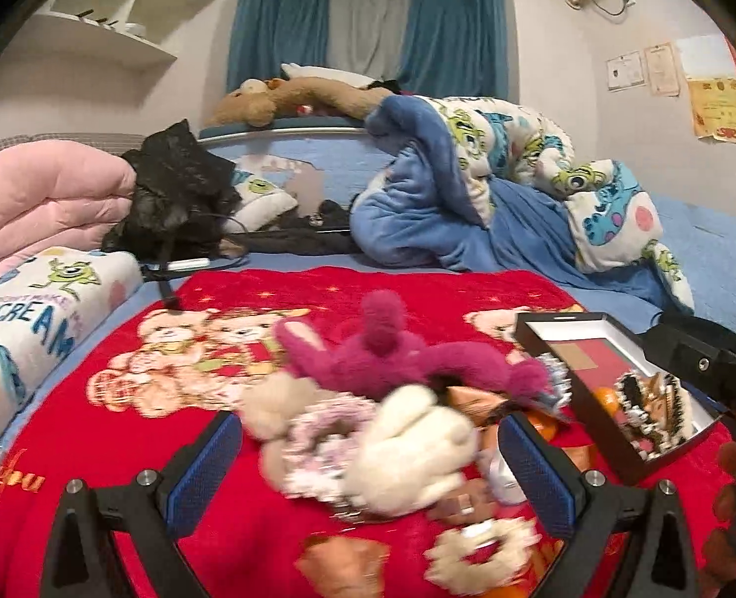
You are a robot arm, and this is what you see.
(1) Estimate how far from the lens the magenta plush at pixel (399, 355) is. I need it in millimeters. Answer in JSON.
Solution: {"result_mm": 248}
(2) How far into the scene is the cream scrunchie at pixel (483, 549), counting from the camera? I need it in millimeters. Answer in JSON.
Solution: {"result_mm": 142}
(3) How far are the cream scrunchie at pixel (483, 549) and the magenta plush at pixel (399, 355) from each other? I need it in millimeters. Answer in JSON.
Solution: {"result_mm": 169}
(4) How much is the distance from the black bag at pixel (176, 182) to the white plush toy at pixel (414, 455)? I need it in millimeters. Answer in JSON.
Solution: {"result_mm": 1012}
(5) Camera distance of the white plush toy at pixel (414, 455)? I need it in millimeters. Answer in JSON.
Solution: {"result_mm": 179}
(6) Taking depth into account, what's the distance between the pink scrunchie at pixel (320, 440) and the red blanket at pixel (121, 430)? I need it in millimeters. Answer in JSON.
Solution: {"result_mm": 207}
